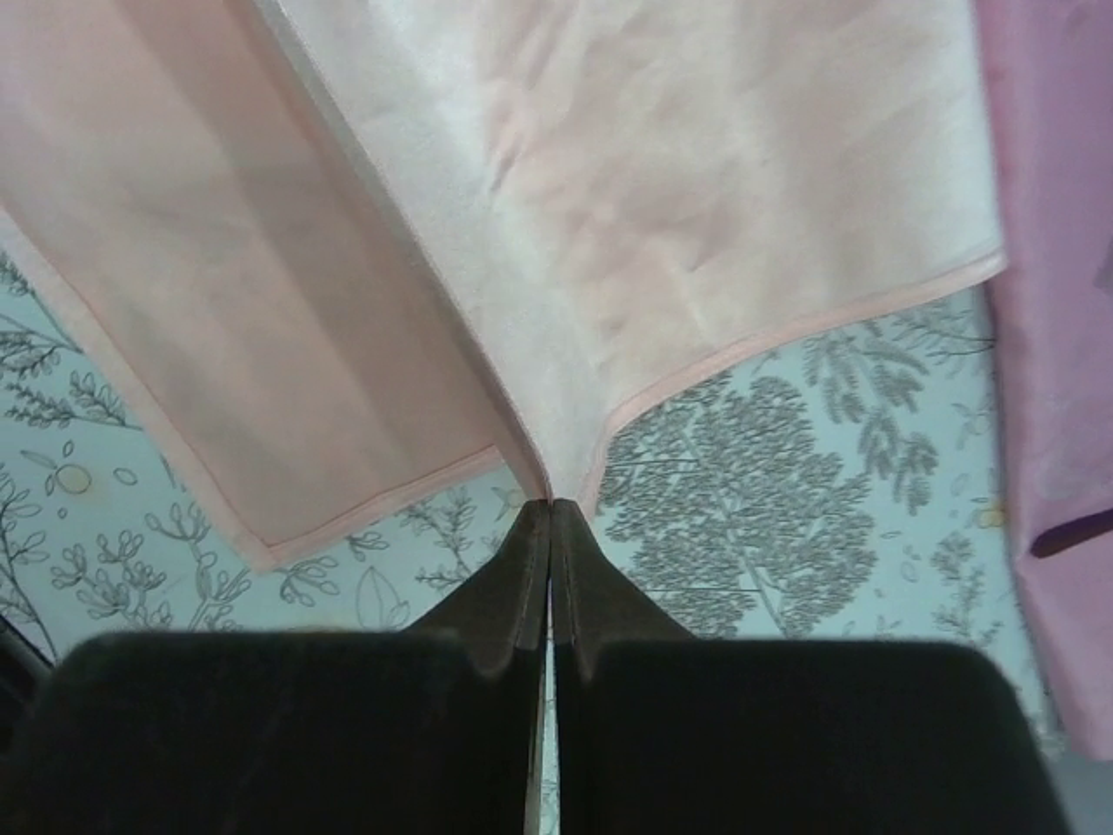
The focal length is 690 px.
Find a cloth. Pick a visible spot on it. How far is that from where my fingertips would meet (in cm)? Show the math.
Where the fingertips would meet: at (550, 513), depth: about 14.9 cm
Cloth: at (373, 251), depth: about 19.0 cm
Ahead = object depth - fingertip depth = 19.0 - 14.9 = 4.1 cm
Right of the fingertips: about -5.0 cm
Down from the fingertips: about -6.7 cm
Straight-line distance = sqrt(ahead^2 + right^2 + down^2) = sqrt(4.1^2 + (-5.0)^2 + (-6.7)^2) = 9.3 cm
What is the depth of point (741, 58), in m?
0.188
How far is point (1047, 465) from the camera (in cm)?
24.9
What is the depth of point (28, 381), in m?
0.185
